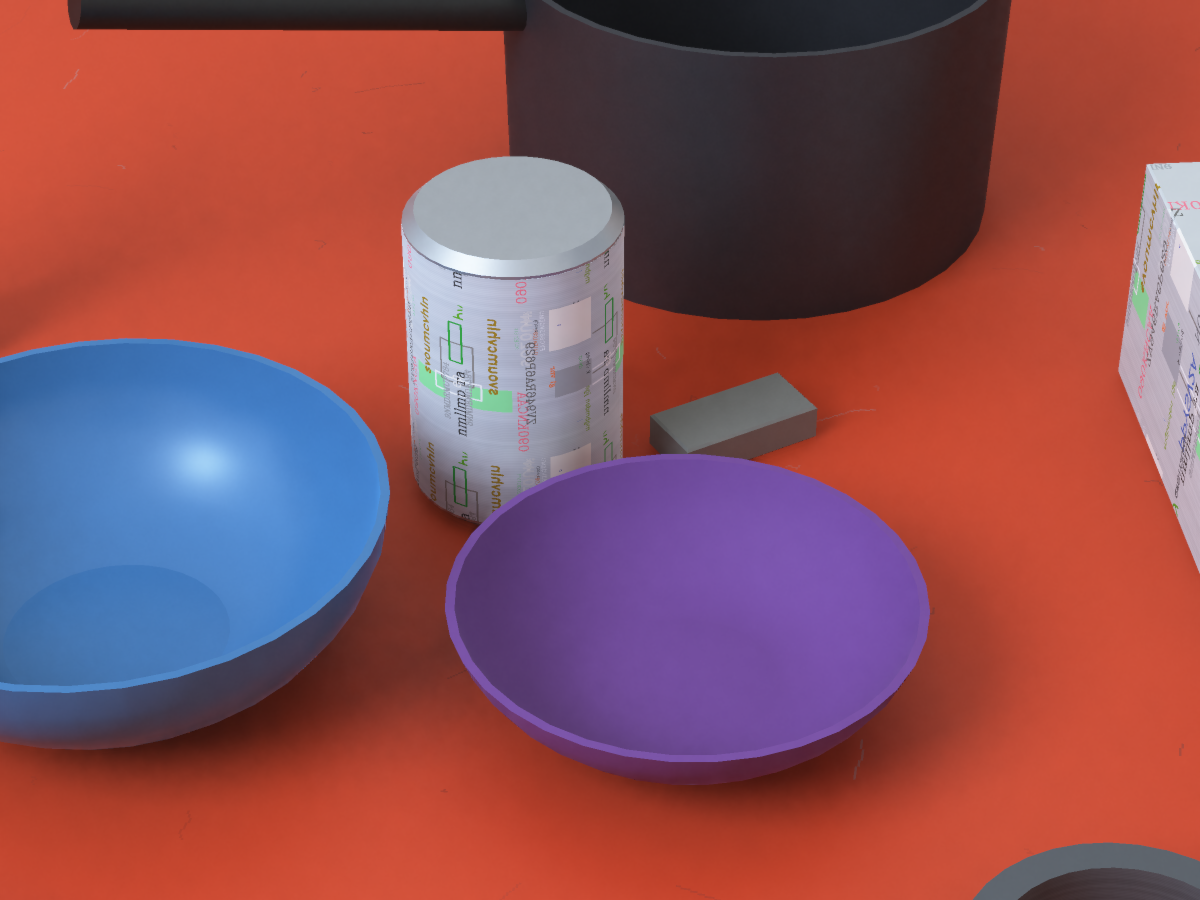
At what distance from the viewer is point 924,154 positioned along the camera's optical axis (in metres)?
1.040

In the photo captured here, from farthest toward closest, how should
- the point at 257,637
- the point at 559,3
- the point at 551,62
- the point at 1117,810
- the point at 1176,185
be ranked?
the point at 559,3, the point at 551,62, the point at 1176,185, the point at 257,637, the point at 1117,810

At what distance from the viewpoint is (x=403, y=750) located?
0.865 m

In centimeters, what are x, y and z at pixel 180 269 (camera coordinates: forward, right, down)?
(108.9, -16.5, -7.1)

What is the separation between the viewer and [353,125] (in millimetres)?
1181

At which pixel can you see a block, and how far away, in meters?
(737,421), 0.983 meters

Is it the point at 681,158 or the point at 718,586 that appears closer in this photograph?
the point at 718,586

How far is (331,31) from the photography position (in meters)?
1.249

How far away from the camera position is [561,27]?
1021 millimetres

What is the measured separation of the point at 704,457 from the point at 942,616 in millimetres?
95

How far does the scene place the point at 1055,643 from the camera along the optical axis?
35.70 inches

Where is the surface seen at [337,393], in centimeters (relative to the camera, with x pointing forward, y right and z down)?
(102.1, -9.7, -2.1)

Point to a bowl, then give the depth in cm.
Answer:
[687, 616], 91.1 cm

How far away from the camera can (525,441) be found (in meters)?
0.928

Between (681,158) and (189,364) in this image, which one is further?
(681,158)

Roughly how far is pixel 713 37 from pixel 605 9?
56 mm

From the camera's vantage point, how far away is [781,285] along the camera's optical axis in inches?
41.38

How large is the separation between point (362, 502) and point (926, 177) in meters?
0.276
